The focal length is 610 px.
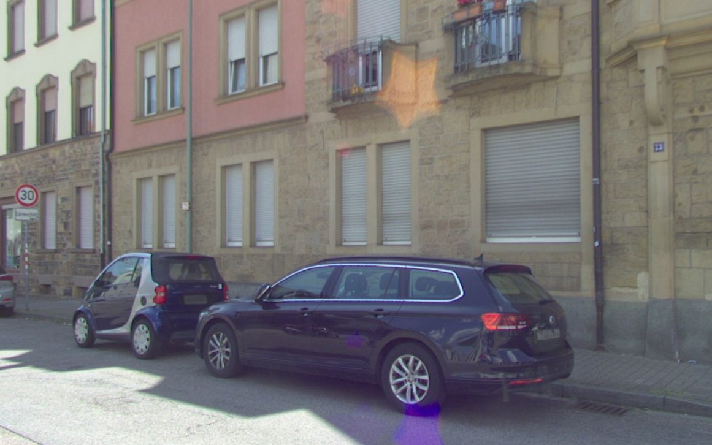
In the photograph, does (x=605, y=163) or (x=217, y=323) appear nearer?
(x=217, y=323)

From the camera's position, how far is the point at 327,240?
11.9m

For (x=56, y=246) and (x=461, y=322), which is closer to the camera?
(x=461, y=322)

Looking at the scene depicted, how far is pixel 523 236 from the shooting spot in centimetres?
970

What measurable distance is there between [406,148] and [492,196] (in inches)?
74.5

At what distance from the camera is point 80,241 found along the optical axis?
18.2m

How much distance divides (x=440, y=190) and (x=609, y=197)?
2744 millimetres

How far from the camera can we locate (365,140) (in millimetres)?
11446

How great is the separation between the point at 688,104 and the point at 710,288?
2.34 metres

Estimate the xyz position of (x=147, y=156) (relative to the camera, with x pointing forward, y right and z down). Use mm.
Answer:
(15859, -5427, -1672)

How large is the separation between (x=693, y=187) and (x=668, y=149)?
58 centimetres

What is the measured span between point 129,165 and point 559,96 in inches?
456

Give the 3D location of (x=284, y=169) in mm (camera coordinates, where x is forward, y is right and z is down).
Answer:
(12747, -1486, -1071)

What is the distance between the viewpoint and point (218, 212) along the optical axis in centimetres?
1405

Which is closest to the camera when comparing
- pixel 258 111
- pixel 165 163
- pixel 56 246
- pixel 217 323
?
pixel 217 323

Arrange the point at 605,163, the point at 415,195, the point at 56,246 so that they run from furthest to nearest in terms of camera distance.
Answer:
the point at 56,246, the point at 415,195, the point at 605,163

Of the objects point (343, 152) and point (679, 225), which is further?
point (343, 152)

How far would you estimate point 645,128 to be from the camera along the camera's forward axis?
332 inches

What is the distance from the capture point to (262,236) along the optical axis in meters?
13.4

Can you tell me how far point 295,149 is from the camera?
12590 mm

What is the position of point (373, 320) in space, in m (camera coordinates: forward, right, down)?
(5.99, 0.17, 0.94)

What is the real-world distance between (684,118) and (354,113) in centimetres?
549

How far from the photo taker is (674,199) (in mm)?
8164
